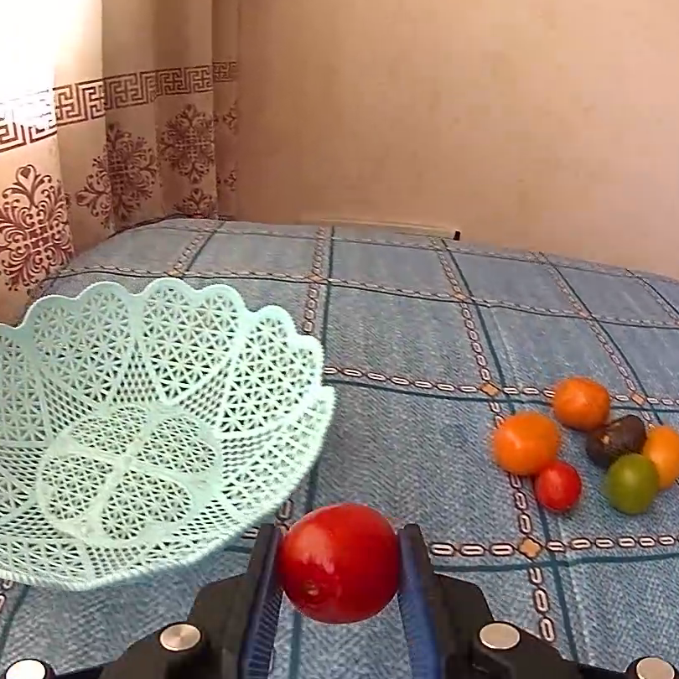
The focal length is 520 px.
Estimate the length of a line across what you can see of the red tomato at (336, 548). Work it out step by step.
Real size ≈ 2.7 cm
Edge pixels: (328, 507), (351, 621)
Size in the image = √((351 - 328)² + (621 - 507)²) = 116 px
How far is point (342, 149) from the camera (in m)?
1.18
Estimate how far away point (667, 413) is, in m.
0.34
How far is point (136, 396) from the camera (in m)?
0.31
